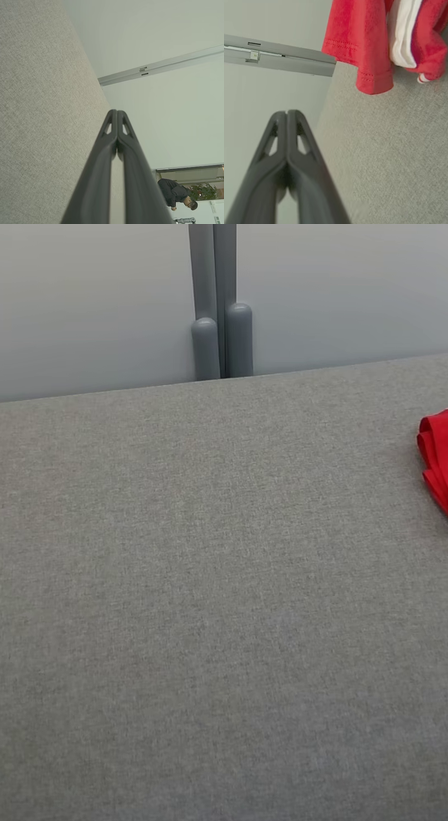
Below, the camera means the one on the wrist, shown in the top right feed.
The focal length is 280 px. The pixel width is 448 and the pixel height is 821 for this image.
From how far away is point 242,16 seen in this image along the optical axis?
0.66 metres

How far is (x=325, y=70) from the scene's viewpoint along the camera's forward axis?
79.4cm

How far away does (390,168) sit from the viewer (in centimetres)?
23.1

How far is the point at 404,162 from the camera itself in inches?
8.59

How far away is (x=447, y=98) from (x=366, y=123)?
8.9 cm

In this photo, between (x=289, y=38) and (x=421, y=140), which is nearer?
(x=421, y=140)

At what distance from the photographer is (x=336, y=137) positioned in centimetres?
32.1

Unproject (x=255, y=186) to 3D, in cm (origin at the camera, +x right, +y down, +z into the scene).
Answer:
(-2.0, 1.9, 6.9)

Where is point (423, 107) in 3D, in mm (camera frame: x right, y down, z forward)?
(58, -3, 205)

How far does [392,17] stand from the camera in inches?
8.51

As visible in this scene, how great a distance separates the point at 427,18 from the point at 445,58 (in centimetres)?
3.1

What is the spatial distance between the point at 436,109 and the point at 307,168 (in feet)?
0.45

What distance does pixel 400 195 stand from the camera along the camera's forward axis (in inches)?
8.67

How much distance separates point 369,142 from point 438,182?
0.08m

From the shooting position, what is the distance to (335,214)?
6.7 centimetres

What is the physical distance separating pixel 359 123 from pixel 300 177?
0.672 feet

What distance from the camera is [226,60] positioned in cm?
69.1

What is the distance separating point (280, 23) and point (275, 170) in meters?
0.68

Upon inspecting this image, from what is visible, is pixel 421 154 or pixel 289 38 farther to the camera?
pixel 289 38

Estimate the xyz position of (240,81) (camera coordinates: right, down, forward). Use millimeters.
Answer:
(-260, -81, 732)
